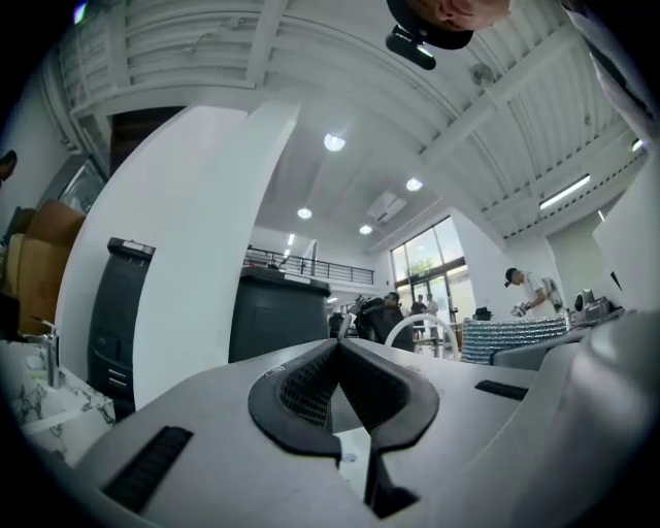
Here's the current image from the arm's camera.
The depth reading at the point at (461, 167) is 1.5 metres.
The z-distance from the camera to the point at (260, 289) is 0.6 metres.
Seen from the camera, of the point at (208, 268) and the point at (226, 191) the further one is the point at (226, 191).
